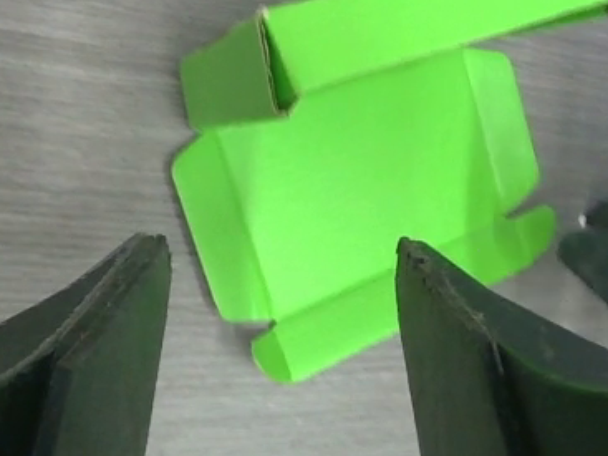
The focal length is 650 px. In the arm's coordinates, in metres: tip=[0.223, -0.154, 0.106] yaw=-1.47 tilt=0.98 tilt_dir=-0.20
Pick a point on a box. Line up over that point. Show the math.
Box: at (352, 120)
Where the gripper would land: (179, 232)
Error right in the image ~ 0.068 m
Error up in the image ~ 0.043 m
Image right, in the arm's axes = (cos(yaw), sin(yaw)) = (cos(-1.47), sin(-1.47)) = (0.101, -0.995)
Image up, in the arm's axes = (-sin(yaw), cos(yaw)) = (0.995, 0.101)
Move = error right * image right + error up * image up = 0.068 * (0.101, -0.995) + 0.043 * (0.995, 0.101) = (0.050, -0.063) m
Target = tip + move = (0.223, -0.154) + (0.050, -0.063) = (0.273, -0.217) m
Distance to move = sqrt(0.050**2 + (-0.063)**2) = 0.080 m
Lined up before moving (within 0.02 m)? 0.080 >= 0.02, so no
